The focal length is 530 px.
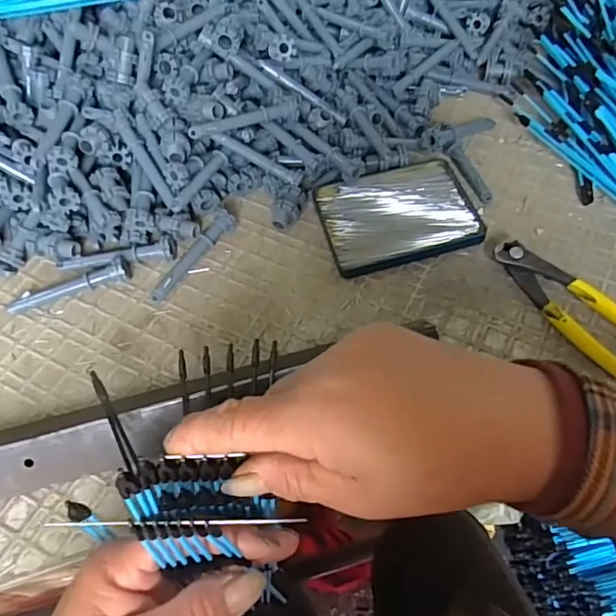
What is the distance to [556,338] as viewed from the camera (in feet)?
1.266

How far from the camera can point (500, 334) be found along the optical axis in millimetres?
391

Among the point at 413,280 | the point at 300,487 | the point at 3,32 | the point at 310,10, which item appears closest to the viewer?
the point at 300,487

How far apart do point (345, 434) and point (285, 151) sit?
13.74 inches

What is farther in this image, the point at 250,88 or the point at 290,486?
the point at 250,88

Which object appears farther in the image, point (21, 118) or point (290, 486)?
point (21, 118)

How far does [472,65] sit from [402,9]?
0.091 metres

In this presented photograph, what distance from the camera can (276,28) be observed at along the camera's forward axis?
1.685ft

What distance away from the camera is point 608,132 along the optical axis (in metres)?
0.459

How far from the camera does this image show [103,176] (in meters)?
0.451

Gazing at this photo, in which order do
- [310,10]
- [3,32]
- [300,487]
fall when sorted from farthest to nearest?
1. [310,10]
2. [3,32]
3. [300,487]

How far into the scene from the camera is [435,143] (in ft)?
1.515

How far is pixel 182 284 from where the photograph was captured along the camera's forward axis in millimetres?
436

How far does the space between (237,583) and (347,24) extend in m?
0.501

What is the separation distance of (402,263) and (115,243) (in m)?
0.240

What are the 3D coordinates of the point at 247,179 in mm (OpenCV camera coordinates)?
(-54, -114, 475)

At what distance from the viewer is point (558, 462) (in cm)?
18.4

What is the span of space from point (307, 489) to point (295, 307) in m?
0.221

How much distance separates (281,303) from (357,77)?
0.823ft

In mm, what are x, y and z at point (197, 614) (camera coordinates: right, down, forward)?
(-47, 131, 233)

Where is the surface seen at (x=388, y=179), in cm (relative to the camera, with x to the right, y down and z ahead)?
(7.4, -11.8, 47.8)

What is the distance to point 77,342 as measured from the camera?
41.3 cm
